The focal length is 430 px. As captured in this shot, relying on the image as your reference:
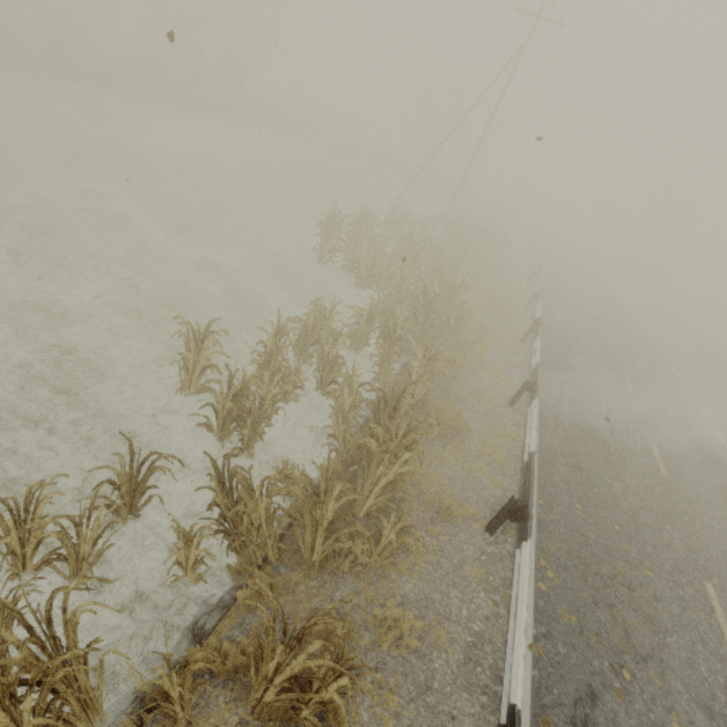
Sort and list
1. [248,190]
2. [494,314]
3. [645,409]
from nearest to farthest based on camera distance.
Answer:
1. [645,409]
2. [494,314]
3. [248,190]

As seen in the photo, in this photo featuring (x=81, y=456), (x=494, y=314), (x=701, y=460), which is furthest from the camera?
(x=494, y=314)

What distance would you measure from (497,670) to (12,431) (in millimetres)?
7725

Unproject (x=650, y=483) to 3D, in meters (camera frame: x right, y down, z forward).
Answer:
(7.12, 3.01, 10.89)

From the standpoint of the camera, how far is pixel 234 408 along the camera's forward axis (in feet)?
21.6

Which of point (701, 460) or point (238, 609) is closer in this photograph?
point (238, 609)

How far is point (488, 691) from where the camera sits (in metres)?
5.35

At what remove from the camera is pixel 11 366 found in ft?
24.1

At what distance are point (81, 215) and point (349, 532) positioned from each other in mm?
12303

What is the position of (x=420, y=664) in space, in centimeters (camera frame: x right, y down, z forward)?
(71, 379, 533)

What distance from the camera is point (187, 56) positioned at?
32.2 meters

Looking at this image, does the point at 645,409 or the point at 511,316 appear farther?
the point at 511,316

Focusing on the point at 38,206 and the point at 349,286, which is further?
the point at 349,286

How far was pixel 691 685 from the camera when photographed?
634 cm

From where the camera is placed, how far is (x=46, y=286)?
31.1 feet

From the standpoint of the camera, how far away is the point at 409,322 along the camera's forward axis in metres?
12.5

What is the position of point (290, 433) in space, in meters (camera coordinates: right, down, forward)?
(-1.49, 1.43, 8.66)

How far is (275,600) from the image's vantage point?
355 cm

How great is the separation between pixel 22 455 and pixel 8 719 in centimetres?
391

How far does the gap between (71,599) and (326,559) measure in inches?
122

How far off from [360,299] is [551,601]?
1103 cm
